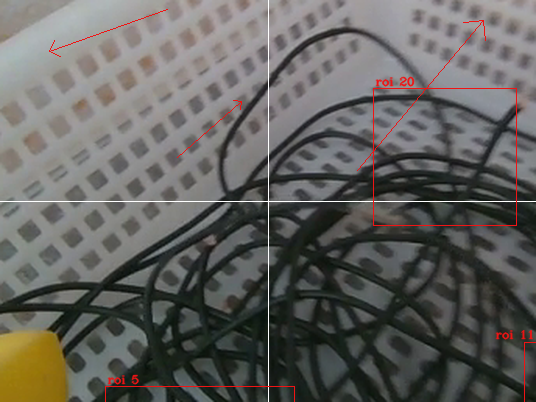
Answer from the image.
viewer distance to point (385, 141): 292 millimeters
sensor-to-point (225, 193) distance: 272 millimeters
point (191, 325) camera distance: 252 millimeters
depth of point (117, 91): 246 millimeters
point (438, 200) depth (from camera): 257 millimeters
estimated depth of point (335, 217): 256 millimeters
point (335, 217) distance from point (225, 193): 50 millimeters
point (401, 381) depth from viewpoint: 220 millimeters
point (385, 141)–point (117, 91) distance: 125 millimeters
